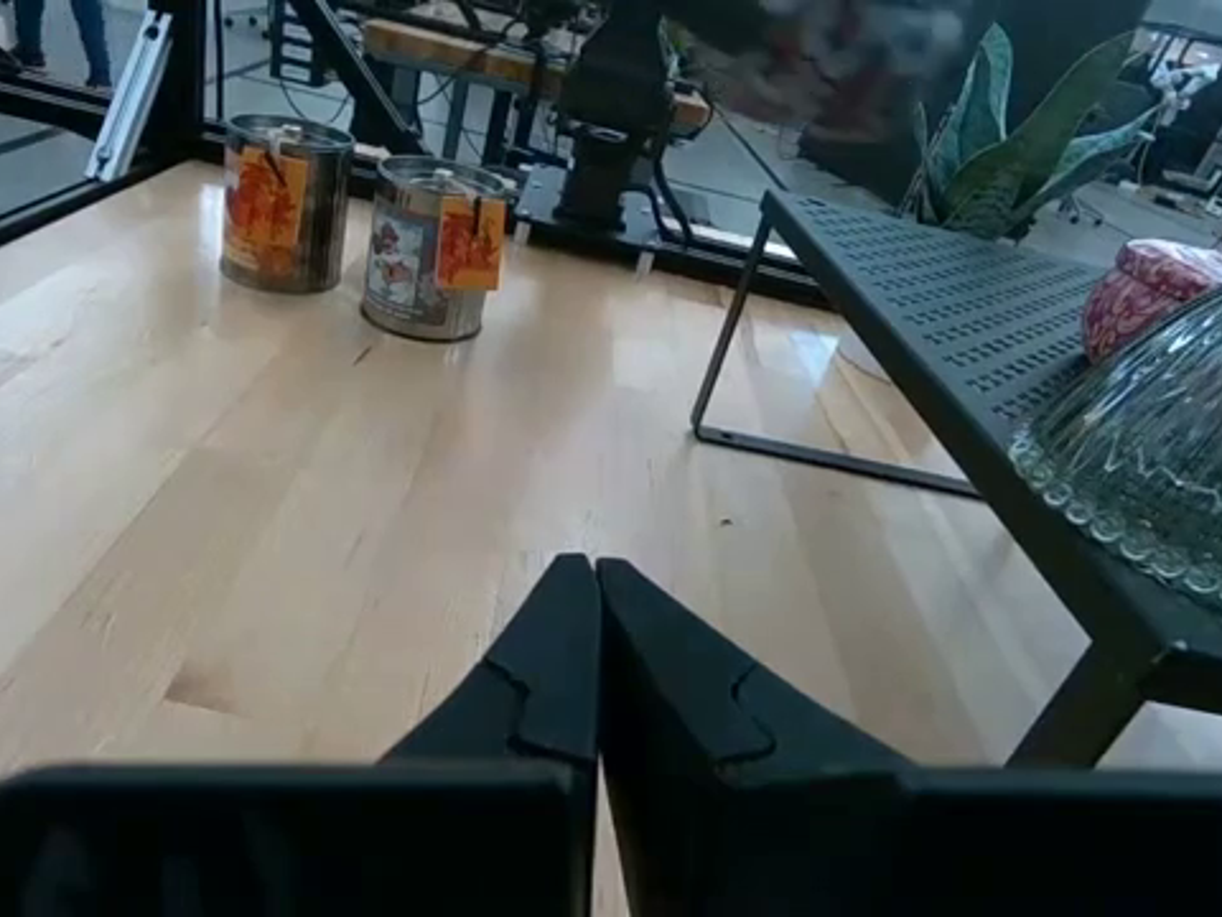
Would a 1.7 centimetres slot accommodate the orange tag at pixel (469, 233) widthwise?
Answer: Nope.
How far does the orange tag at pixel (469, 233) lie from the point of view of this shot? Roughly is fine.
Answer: 0.46 metres.
